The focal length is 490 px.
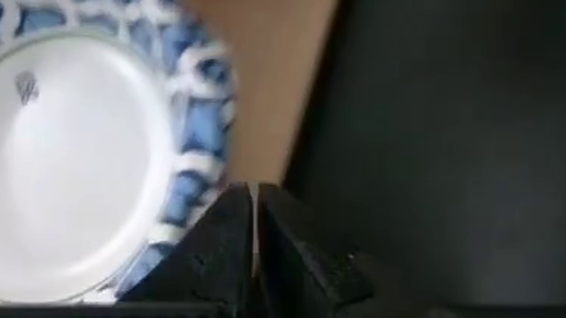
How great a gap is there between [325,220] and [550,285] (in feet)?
0.320

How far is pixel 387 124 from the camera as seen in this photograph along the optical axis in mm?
258

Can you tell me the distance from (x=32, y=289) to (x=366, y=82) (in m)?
0.191

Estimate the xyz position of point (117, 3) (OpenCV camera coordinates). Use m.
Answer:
(-0.070, -0.066, 0.196)

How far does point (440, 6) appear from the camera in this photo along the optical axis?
0.873 ft

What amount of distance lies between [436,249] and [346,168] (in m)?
0.054

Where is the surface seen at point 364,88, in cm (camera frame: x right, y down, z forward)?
(4.2, -3.7, 26.3)

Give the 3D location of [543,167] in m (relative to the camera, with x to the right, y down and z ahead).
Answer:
(0.117, 0.003, 0.243)

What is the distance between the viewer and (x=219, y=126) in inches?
6.70

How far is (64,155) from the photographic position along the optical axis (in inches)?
9.07

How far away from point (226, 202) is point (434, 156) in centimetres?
17.8

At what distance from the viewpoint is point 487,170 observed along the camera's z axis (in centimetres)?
24.6

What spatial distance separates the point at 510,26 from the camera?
0.848 feet

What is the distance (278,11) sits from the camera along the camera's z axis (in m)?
0.230

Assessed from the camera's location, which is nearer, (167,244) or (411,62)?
(167,244)

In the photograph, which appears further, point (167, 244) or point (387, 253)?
point (387, 253)

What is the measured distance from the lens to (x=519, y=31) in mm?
258

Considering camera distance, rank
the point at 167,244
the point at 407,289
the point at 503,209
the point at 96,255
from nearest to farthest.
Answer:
the point at 407,289
the point at 167,244
the point at 96,255
the point at 503,209

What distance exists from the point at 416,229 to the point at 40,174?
184mm

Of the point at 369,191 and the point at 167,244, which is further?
the point at 369,191

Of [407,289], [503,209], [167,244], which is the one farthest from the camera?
[503,209]

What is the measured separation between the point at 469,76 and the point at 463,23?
0.029 metres

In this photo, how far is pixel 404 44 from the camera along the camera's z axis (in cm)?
26.5
